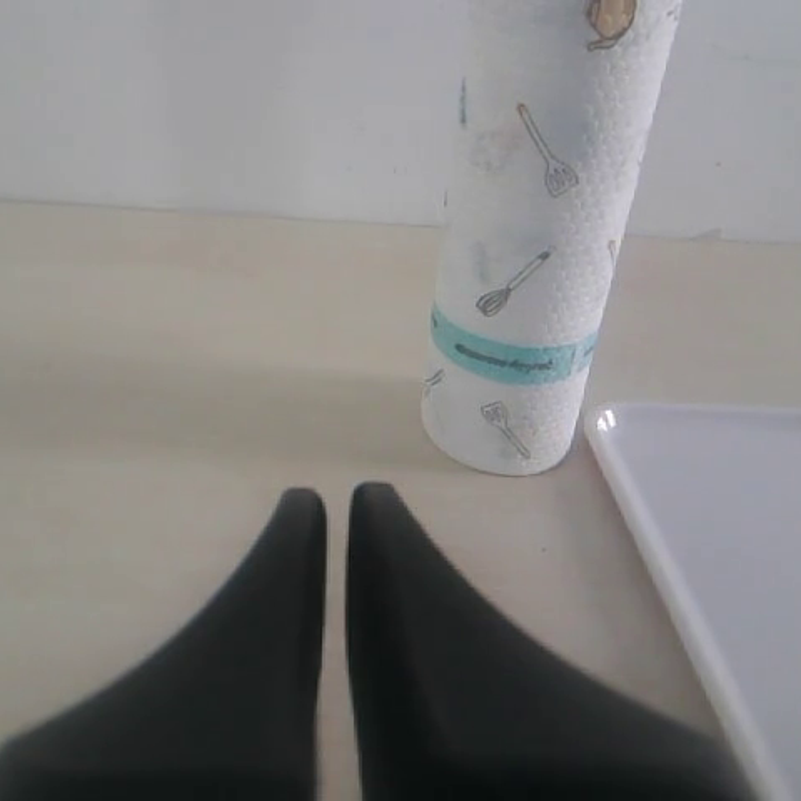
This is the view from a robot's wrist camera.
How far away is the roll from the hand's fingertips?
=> Estimated at 25.9 centimeters.
